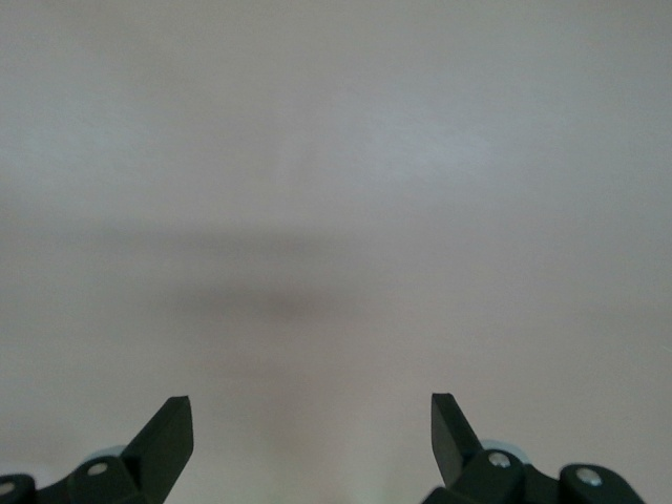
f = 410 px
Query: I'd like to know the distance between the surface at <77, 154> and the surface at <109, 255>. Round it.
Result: 15cm
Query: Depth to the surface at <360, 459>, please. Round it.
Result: 63cm
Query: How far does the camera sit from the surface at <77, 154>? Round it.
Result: 57cm
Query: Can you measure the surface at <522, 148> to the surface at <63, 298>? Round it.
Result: 69cm
